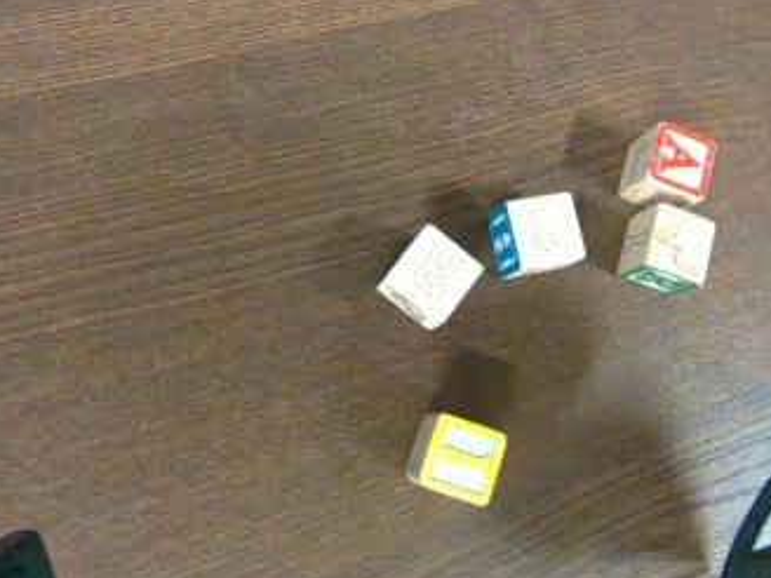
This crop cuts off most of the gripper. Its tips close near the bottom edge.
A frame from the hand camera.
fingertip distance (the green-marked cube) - 27.5 cm
